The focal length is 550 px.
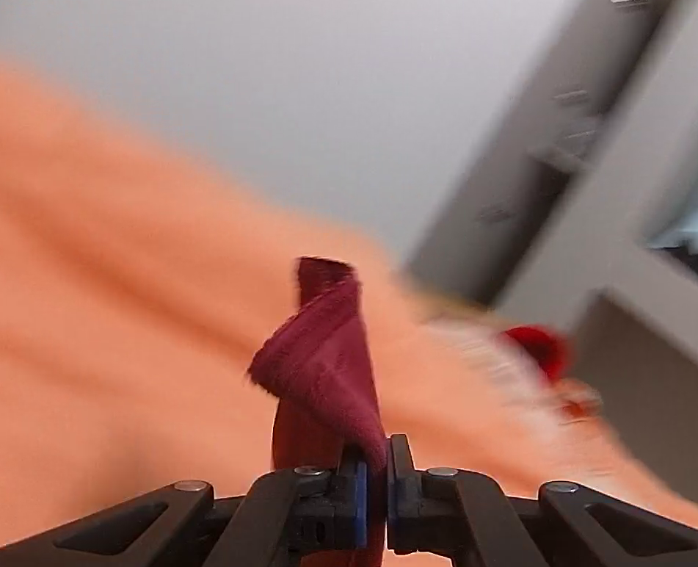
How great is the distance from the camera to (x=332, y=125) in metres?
1.567

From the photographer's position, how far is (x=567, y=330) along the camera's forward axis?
1817 millimetres

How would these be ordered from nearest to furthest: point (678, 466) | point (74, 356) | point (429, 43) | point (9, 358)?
point (9, 358)
point (74, 356)
point (429, 43)
point (678, 466)

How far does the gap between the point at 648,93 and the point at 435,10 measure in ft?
2.860

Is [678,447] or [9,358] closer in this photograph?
[9,358]

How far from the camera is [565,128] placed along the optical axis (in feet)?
6.840

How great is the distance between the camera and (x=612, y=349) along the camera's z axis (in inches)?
84.13

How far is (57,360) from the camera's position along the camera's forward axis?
0.251 meters

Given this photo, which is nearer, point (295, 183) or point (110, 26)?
point (110, 26)

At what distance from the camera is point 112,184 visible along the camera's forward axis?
38.4 centimetres

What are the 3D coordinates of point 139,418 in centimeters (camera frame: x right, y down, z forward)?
(-10.8, 6.7, 26.2)

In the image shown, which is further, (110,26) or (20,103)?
(110,26)

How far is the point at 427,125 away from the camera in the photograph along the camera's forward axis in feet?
5.708

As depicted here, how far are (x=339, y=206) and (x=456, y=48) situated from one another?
636mm

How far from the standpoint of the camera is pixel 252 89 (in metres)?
1.380

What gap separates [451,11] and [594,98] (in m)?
0.911

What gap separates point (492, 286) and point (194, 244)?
83.52 inches

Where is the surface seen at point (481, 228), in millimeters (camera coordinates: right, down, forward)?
(524, -222, 2146)

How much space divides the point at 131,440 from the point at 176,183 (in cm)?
24.6

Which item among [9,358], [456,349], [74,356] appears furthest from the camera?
[456,349]

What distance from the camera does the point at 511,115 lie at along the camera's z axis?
1.902 m

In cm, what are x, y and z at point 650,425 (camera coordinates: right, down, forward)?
(123.6, 57.1, 196.1)

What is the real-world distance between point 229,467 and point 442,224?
6.007ft
